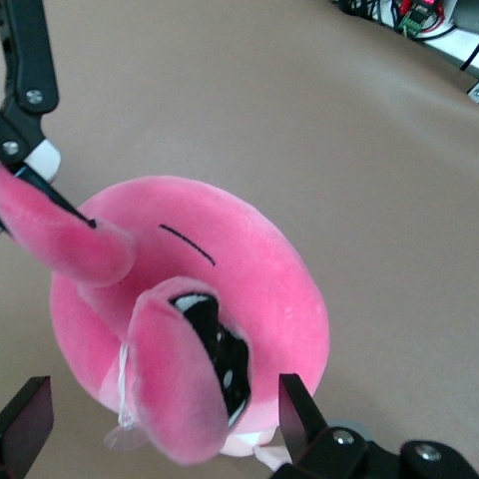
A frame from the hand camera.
distance gripper fingertips→the ear at (96, 256)? (in millimeters) Tell me briefly. Approximately 62 mm.
What's the vertical misalignment between the gripper heading and the pink toy at (185, 301), seen in the wrist cam? (in millimeters) Tell me briefly. 43 mm up in the tool frame.
What left-right shift would put the TCP in line with the pink toy at (185, 301)? (in millimeters) Tell me briefly. Looks like 9 mm to the right.
